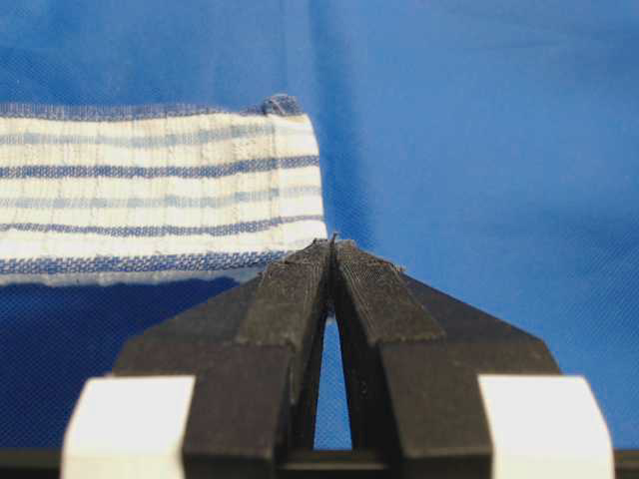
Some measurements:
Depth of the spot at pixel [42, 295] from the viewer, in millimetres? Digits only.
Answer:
226
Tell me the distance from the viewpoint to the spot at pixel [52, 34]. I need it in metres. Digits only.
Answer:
0.272
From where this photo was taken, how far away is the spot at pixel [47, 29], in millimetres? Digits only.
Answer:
273
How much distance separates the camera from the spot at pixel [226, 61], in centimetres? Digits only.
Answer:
27.5
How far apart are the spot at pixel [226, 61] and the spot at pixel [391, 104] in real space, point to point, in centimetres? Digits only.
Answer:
7.4
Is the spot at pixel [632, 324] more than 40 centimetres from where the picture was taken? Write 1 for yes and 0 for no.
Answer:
0
